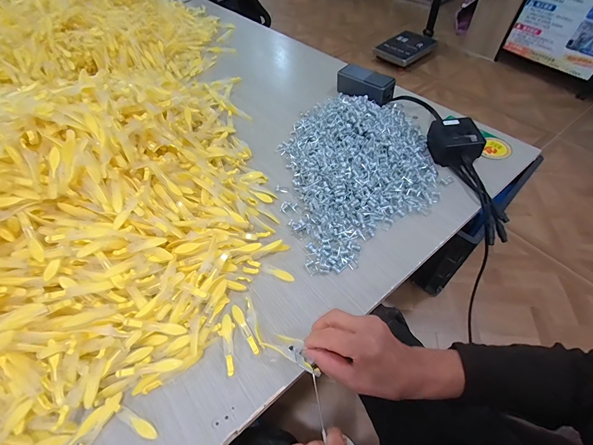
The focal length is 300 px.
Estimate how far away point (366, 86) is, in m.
0.661
